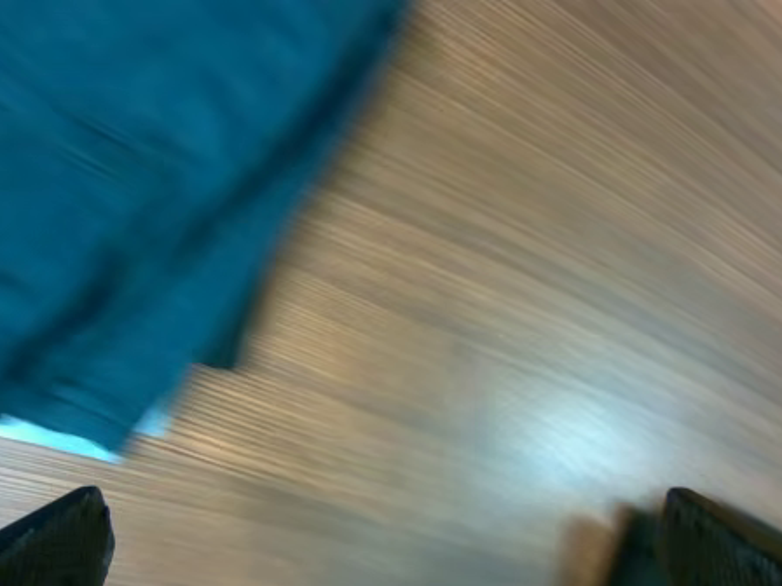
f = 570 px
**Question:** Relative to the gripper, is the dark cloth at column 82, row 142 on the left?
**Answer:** yes

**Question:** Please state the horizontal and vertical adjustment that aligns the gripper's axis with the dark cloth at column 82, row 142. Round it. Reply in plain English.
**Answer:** Aligning the claw with the dark cloth at column 82, row 142 in the gripper's frame takes 9 centimetres to the left and 5 centimetres up.

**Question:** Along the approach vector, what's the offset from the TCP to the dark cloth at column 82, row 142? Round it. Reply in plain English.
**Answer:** To be level with the dark cloth at column 82, row 142, the gripper must still advance 10 centimetres.

